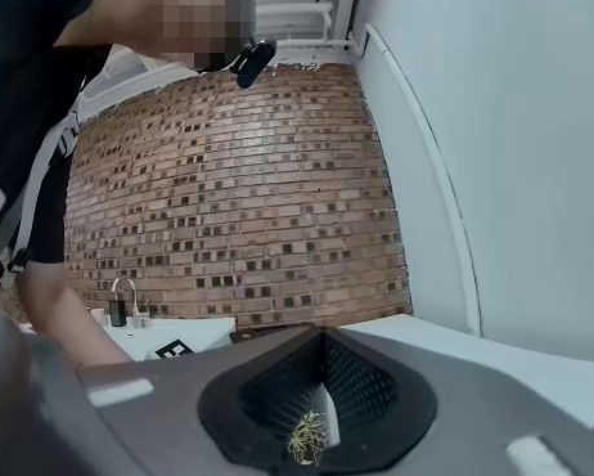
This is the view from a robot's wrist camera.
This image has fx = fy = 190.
camera-to-spot at pixel (320, 84) distance ... 1.080 m.
range to the spot at pixel (196, 260) ... 0.899 m.
Euclidean distance the spot at pixel (336, 287) to the spot at pixel (325, 72) ... 1.403 m.
